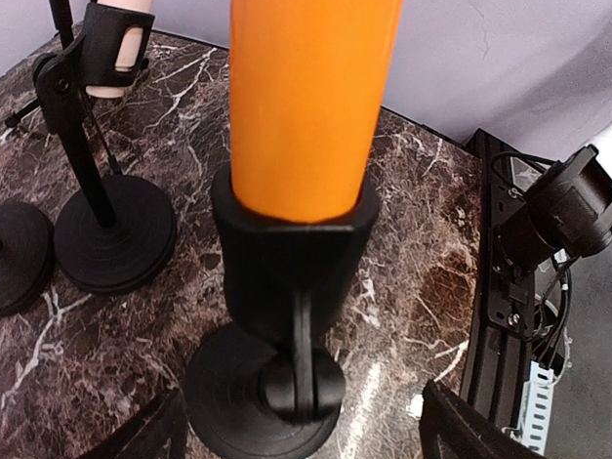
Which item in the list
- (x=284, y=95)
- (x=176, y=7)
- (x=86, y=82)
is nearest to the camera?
(x=284, y=95)

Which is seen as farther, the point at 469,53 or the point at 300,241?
the point at 469,53

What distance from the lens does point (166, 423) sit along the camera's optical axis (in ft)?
0.247

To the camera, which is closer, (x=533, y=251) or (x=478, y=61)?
(x=533, y=251)

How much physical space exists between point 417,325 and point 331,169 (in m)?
0.246

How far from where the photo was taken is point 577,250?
228 mm

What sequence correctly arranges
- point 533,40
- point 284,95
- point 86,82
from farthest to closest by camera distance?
point 533,40 → point 86,82 → point 284,95

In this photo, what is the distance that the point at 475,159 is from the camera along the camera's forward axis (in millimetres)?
415

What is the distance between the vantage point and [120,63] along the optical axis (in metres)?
0.149

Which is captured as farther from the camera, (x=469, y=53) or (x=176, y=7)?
(x=176, y=7)

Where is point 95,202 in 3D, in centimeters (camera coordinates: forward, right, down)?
(20.6, -15.0, -1.9)

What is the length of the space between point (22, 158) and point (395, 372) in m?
0.425

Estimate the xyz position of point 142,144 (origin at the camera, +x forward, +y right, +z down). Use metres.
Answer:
(0.309, -0.167, -0.088)

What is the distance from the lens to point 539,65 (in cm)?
34.5

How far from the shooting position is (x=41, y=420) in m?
0.163

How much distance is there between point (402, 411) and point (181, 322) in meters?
0.185

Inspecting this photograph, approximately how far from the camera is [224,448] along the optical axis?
0.184 m

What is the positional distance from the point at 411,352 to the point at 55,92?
0.304 m

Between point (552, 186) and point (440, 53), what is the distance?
26.3 cm

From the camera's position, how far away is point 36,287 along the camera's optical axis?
205 mm

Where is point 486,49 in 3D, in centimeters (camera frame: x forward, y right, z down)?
(36.2, 24.5, -24.2)

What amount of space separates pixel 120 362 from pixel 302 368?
197 millimetres

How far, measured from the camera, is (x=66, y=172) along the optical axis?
0.891 ft
